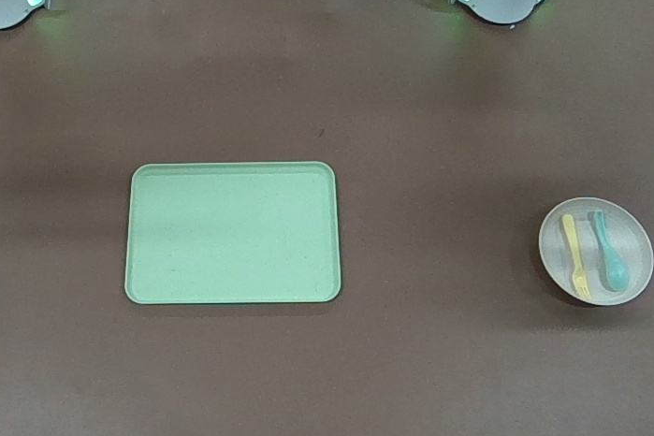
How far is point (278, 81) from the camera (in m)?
1.243
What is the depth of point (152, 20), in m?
1.309
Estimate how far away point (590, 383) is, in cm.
103.0
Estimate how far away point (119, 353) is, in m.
1.062
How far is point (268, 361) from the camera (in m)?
1.051
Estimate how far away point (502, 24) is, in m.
1.279
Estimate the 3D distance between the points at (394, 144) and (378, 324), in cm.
35.2
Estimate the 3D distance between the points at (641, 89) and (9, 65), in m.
1.276
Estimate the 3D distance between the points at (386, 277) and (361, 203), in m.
0.146
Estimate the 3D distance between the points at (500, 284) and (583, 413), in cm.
24.0
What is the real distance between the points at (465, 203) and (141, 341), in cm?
63.7
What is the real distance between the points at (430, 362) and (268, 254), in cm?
33.2
